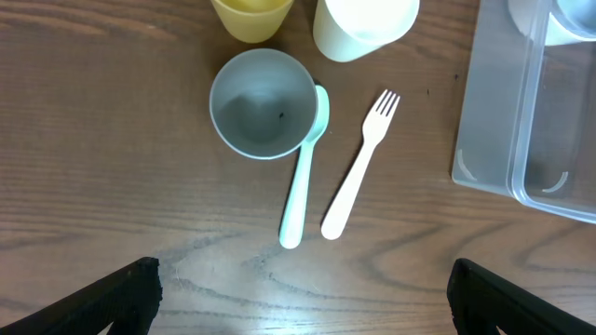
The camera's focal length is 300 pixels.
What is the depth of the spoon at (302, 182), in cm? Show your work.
Real span ≈ 16.0 cm
Edges: (287, 247), (324, 89)
Apparent span = sqrt((324 - 287)^2 + (247 - 89)^2) = 162 px
Depth = focal length * real span / apparent span = 300 * 16.0 / 162 = 29.6 cm
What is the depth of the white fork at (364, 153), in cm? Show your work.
Real span ≈ 16.4 cm
Edges: (329, 238), (390, 91)
Apparent span = sqrt((390 - 329)^2 + (238 - 91)^2) = 159 px
Depth = focal length * real span / apparent span = 300 * 16.4 / 159 = 30.9 cm
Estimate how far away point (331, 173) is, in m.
0.308
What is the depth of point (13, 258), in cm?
26.3
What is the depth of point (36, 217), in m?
0.265
